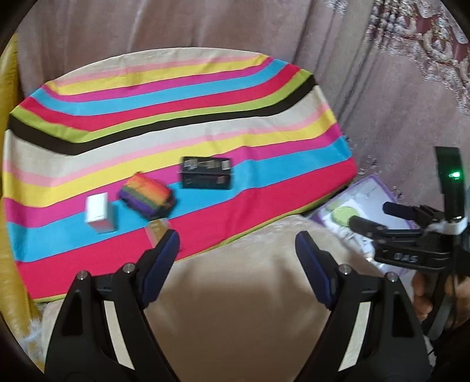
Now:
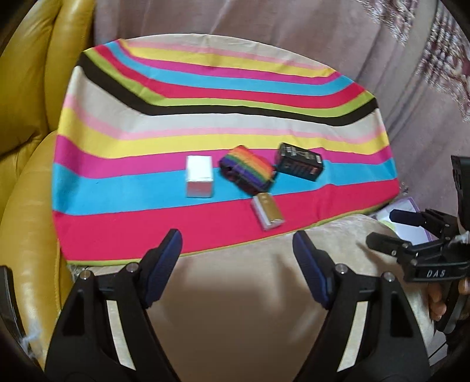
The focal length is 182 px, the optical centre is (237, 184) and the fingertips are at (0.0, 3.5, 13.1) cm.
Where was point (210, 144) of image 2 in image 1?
[119, 174]
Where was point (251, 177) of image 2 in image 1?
[142, 206]
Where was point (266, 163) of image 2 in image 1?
[160, 186]
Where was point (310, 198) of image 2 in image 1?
[220, 212]
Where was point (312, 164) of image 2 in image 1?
[216, 173]
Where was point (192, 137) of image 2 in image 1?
[105, 171]
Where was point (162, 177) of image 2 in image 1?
[80, 217]
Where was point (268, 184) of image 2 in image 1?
[160, 209]
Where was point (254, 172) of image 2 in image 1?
[145, 200]
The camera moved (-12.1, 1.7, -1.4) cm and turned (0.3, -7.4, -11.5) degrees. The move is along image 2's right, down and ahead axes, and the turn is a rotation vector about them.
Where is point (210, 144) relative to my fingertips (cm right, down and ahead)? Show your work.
In image 1: (119, 174)
Lens distortion: too large to triangulate
Depth ≈ 32.1 cm
Right of the camera ≈ -5.0 cm
Down from the camera ≈ -7.2 cm
Offset = (right, down, depth) - fingertips = (-5.0, -7.2, 32.1) - (0.0, 3.5, 13.1) = (-5.0, -10.7, 19.0) cm
Would closing now pinch that exact spot? no
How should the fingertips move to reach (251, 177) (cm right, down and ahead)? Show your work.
In image 1: (142, 206)
Lens distortion: too large to triangulate
Depth ≈ 24.7 cm
Right of the camera ≈ 1.8 cm
Down from the camera ≈ -0.8 cm
Offset = (right, down, depth) - fingertips = (1.8, -0.8, 24.7) - (0.0, 3.5, 13.1) = (1.8, -4.3, 11.6) cm
Would closing now pinch that exact spot? no
